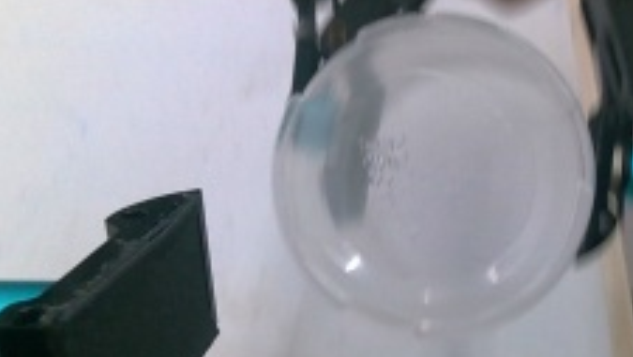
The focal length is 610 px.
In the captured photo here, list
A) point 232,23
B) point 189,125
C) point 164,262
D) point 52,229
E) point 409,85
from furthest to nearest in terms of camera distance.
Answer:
point 232,23 → point 189,125 → point 52,229 → point 409,85 → point 164,262

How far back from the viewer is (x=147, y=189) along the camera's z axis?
1.173 ft

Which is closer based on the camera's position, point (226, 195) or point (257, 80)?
point (226, 195)

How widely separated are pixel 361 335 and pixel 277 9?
11.60 inches

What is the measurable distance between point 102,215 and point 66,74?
14.4cm

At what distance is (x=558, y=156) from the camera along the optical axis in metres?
0.112

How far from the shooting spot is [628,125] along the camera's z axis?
139 mm

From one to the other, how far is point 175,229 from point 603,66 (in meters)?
0.112

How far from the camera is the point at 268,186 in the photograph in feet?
1.140

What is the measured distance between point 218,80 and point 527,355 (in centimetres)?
27.2

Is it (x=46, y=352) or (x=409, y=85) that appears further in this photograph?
(x=409, y=85)

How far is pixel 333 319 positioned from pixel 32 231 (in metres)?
0.170

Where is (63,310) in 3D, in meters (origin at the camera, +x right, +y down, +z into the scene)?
(-0.027, 0.014, 0.070)

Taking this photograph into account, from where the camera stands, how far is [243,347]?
0.277 m

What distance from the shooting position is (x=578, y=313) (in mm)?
267

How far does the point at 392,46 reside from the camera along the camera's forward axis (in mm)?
120

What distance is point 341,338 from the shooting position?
27.4cm

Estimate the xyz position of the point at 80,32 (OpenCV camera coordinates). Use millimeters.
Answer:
(-170, -106, 485)

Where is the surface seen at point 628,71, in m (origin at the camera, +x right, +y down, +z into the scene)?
(0.075, -0.026, 0.138)

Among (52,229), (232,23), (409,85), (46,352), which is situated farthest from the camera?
(232,23)

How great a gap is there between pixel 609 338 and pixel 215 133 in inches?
9.91

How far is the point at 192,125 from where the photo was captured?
39.4 cm

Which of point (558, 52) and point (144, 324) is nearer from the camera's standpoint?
point (144, 324)
